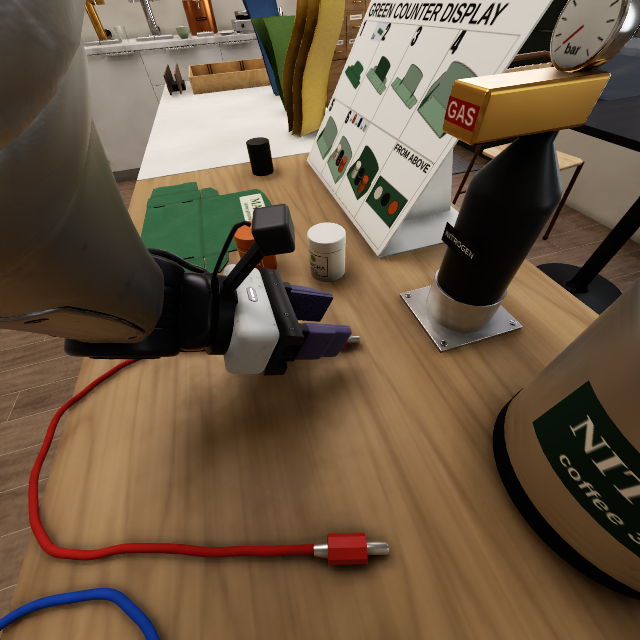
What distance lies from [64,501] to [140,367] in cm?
13.4

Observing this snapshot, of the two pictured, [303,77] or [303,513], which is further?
[303,77]

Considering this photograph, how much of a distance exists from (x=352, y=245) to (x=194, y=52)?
2756 millimetres

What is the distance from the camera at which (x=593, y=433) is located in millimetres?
152

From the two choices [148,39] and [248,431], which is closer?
[248,431]

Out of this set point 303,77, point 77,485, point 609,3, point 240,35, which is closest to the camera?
point 609,3

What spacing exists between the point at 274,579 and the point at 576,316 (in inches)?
16.71

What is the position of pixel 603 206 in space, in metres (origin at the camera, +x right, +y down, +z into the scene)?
(1.826, -0.731, 1.829)

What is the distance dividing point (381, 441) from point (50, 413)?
58.81 inches

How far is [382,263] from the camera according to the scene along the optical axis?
43.6 centimetres

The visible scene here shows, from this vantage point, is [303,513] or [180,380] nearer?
[303,513]

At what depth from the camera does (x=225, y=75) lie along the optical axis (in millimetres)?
1282

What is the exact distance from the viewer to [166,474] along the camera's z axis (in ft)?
0.835

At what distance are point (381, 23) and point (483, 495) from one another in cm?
71.8

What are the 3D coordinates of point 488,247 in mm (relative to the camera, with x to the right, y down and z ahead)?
(152, -65, 255)

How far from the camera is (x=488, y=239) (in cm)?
25.1

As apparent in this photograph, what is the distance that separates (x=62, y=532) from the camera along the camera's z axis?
23.0cm

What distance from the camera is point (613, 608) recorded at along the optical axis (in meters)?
0.188

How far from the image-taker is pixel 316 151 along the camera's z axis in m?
0.665

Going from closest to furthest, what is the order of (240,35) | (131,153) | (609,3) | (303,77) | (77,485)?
(609,3) < (77,485) < (303,77) < (240,35) < (131,153)

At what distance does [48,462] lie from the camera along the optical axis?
3.402 feet

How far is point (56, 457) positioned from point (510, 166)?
0.472 m

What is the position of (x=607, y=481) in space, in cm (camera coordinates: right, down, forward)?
(15.1, 8.5, 14.9)
